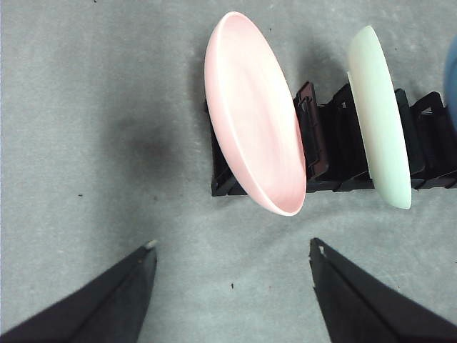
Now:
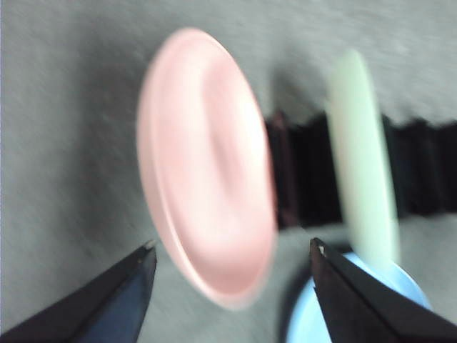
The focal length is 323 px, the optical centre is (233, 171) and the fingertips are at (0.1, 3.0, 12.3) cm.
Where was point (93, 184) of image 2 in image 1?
[158, 147]
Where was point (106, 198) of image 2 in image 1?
[168, 157]
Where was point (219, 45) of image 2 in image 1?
[255, 27]
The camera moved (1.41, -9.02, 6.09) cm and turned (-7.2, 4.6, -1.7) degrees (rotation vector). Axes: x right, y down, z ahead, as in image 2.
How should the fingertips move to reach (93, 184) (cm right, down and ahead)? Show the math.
Same point in image 1: (158, 147)
Lens distortion: small
Without the rotation = (158, 147) rotated by (7.2, -4.6, 1.7) degrees = (130, 102)
Parallax in y = 102 - 184 = -82 px
Pixels from centre = 102 - 171 = -69 px
Depth = (focal length * move down - pixels from centre * move ahead) / parallax = (323 * (-9.02) - (-69) * 6.09) / (-82) = (-2913.46 - (-420.21)) / (-82) = -2493.25 / (-82) = 30.4 cm
Right of the camera = (x - centre x) * depth / focal length = (93 - 233) * 30.4 / 323 = -13.2 cm
Down from the camera = (y - centre y) * depth / focal length = (184 - 171) * 30.4 / 323 = 1.2 cm
Offset = (right, down, depth) - fingertips = (-13.2, 1.2, 30.4) - (0.1, 3.0, 12.3) = (-13.3, -1.8, 18.1) cm
If I closed now, would that point be between the fingertips? no
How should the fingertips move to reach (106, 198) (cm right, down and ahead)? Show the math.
Same point in image 1: (168, 157)
Lens distortion: small
Without the rotation = (168, 157) rotated by (7.2, -4.6, 1.7) degrees = (140, 113)
Parallax in y = 113 - 198 = -85 px
Pixels from centre = 113 - 171 = -58 px
Depth = (focal length * move down - pixels from centre * move ahead) / parallax = (323 * (-9.02) - (-58) * 6.09) / (-85) = (-2913.46 - (-353.22)) / (-85) = -2560.24 / (-85) = 30.1 cm
Right of the camera = (x - centre x) * depth / focal length = (106 - 233) * 30.1 / 323 = -11.8 cm
Down from the camera = (y - centre y) * depth / focal length = (198 - 171) * 30.1 / 323 = 2.5 cm
Offset = (right, down, depth) - fingertips = (-11.8, 2.5, 30.1) - (0.1, 3.0, 12.3) = (-11.9, -0.5, 17.8) cm
If I closed now, would that point be between the fingertips? no
